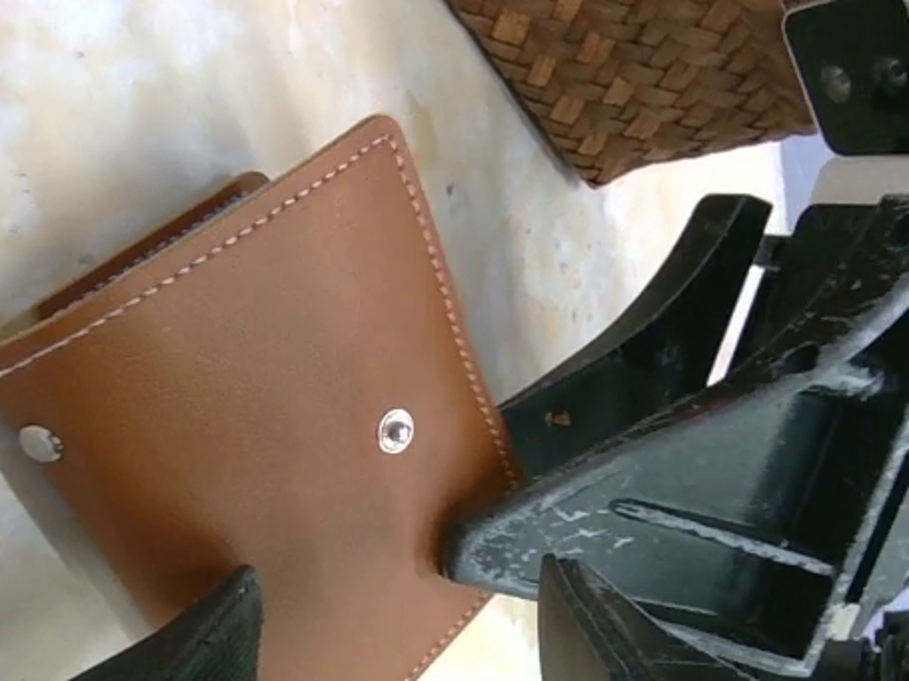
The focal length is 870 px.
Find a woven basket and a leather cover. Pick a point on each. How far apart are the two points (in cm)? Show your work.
Woven basket: pixel (648, 70), depth ≈ 24.5 cm
Leather cover: pixel (212, 368), depth ≈ 13.5 cm
Difference across the image ≈ 13.9 cm
Depth difference = 24.5 - 13.5 = 11.0 cm
Distance = sqrt(difference across the image^2 + depth difference^2) = sqrt(13.9^2 + 11.0^2) = 17.7 cm
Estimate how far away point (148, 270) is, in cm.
12.5
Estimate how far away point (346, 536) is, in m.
0.163
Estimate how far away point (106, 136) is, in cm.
15.0
